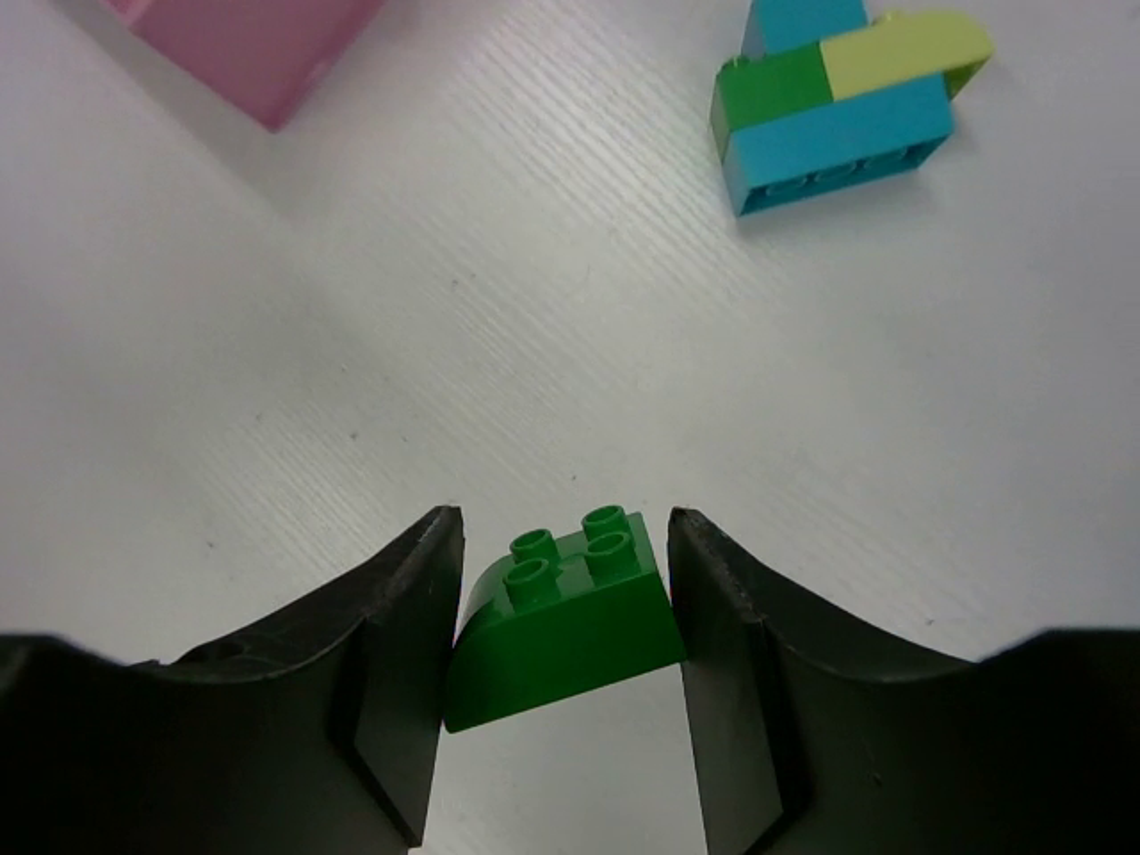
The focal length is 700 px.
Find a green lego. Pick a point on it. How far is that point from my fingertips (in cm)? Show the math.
Where the fingertips would meet: at (564, 523), depth ≈ 14.9 cm
Green lego: at (567, 615), depth ≈ 12.4 cm
Forward = object depth − fingertip depth = 12.4 − 14.9 = -2.5 cm
Right of the fingertips ≈ 0.1 cm
Down from the fingertips ≈ 1.3 cm
Distance = √(forward² + right² + down²) = √((-2.5)² + 0.1² + 1.3²) = 2.8 cm
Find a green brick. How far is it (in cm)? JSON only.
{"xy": [781, 84], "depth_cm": 21.2}
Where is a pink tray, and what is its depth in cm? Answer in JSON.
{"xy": [259, 52], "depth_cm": 23.5}
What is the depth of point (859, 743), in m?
0.050
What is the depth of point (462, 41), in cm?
25.8
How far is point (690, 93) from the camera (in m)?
0.247
